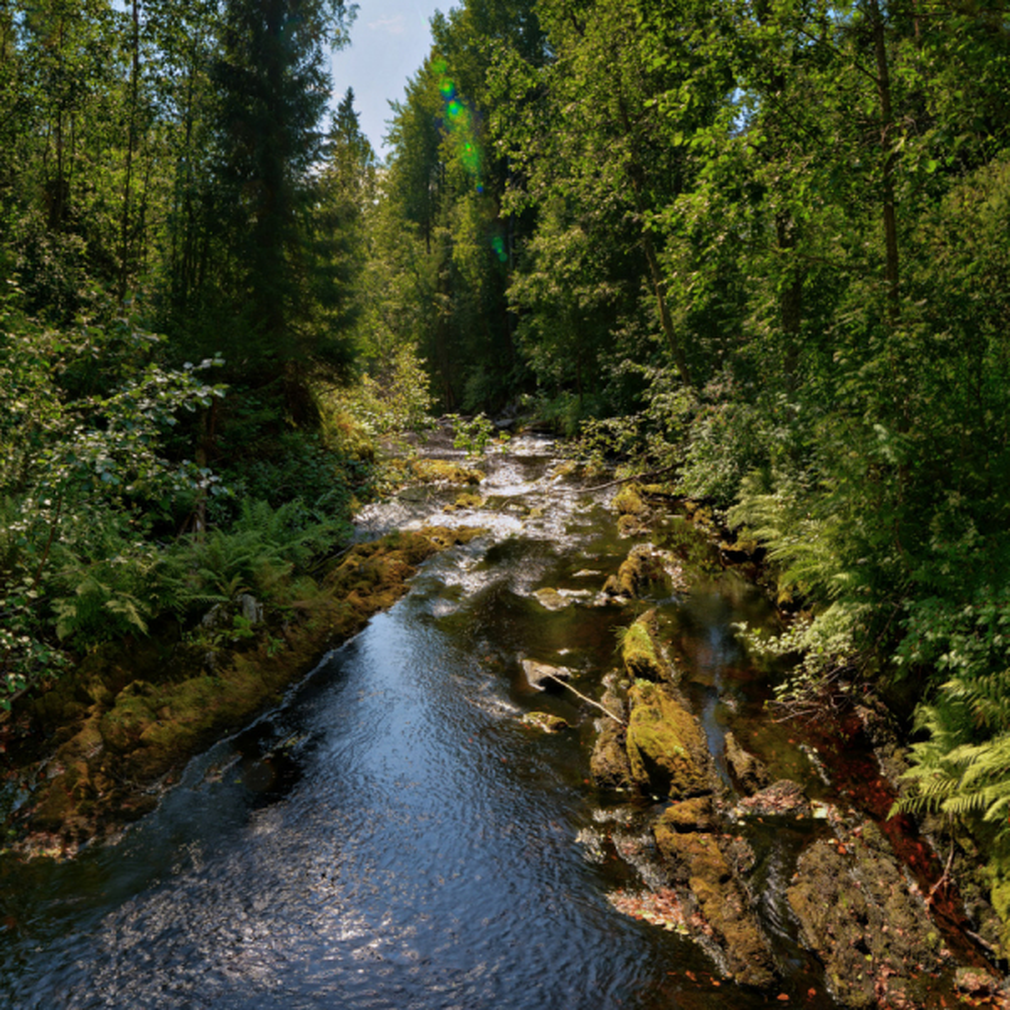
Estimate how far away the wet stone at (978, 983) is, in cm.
319.7
